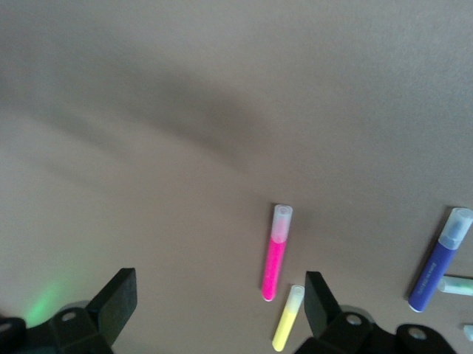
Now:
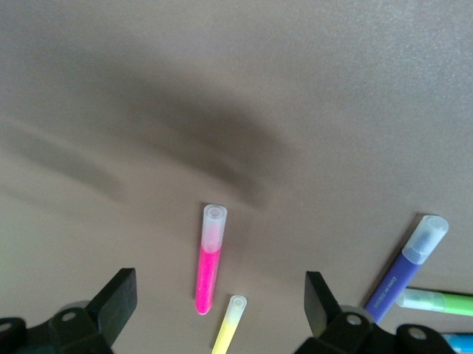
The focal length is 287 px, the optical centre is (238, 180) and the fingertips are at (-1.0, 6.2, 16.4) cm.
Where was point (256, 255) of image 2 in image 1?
[314, 246]
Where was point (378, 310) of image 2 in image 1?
[422, 296]
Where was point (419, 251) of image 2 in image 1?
[453, 238]
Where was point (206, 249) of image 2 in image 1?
[275, 240]
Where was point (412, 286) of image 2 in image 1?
[449, 274]
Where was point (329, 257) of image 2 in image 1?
[375, 247]
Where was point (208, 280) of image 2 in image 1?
[275, 268]
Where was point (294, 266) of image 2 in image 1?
[346, 256]
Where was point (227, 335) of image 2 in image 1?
[288, 322]
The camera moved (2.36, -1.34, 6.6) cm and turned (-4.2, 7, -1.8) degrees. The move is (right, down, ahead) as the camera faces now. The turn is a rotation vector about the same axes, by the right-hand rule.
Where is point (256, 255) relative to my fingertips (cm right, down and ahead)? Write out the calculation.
Match in image 1: (314, 246)
Lens distortion: small
With the camera's turn undone = (314, 246) rotated by (4.2, -7, 1.8) degrees = (275, 225)
Disparity in y = 225 − 255 = -30 px
Pixels from centre = 225 − 180 = 45 px
Depth = (focal length × move down − pixels from centre × move ahead) ÷ disparity = (287 × (-1.34) − 45 × 6.6) ÷ (-30) = (-384.58 − 297) ÷ (-30) = -681.58 ÷ (-30) = 22.7 cm
Right of the camera = (x − centre x) × depth ÷ focal length = (256 − 238) × 22.7 ÷ 287 = 1.4 cm
Down from the camera = (y − centre y) × depth ÷ focal length = (255 − 180) × 22.7 ÷ 287 = 5.9 cm
Offset = (right, down, depth) − fingertips = (1.4, 5.9, 22.7) − (-1.0, 6.2, 16.4) = (2.4, -0.3, 6.3) cm
Between the fingers? no
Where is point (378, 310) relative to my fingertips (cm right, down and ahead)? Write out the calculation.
Match in image 1: (422, 296)
Lens distortion: small
With the camera's turn undone = (422, 296) rotated by (4.2, -7, 1.8) degrees = (369, 270)
Disparity in y = 270 − 310 = -40 px
Pixels from centre = 270 − 180 = 90 px
Depth = (focal length × move down − pixels from centre × move ahead) ÷ disparity = (287 × (-1.34) − 90 × 6.6) ÷ (-40) = (-384.58 − 594) ÷ (-40) = -978.58 ÷ (-40) = 24.5 cm
Right of the camera ≈ 12.0 cm
Down from the camera ≈ 11.3 cm
Offset = (right, down, depth) − fingertips = (12.0, 11.3, 24.5) − (-1.0, 6.2, 16.4) = (13.0, 5.1, 8.1) cm
Between the fingers? no
